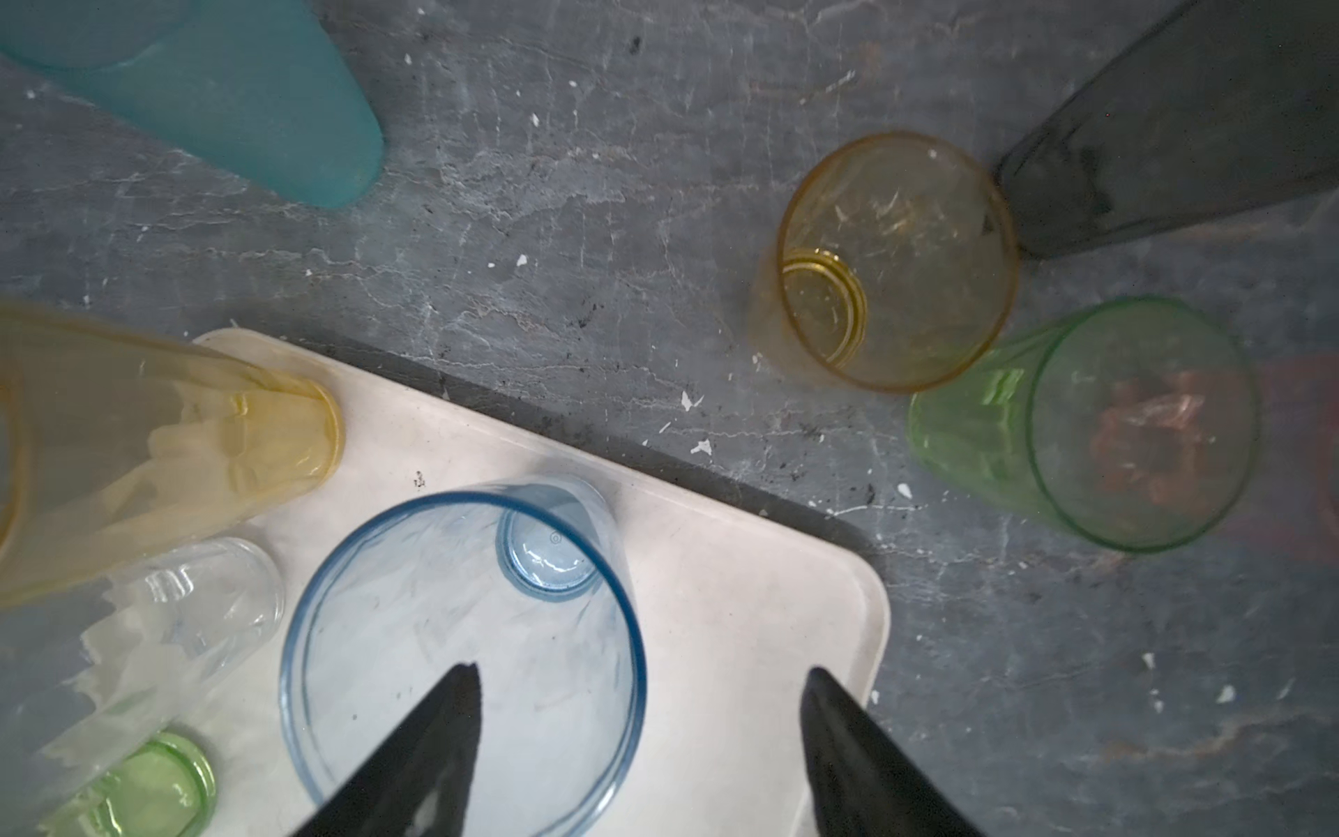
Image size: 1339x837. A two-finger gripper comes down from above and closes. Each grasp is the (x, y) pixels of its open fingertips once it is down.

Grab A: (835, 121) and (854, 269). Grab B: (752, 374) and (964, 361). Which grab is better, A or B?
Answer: A

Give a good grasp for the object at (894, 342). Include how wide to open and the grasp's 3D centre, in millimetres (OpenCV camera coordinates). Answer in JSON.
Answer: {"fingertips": [[806, 167], [819, 408]], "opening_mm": 90, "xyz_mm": [68, -49, 188]}

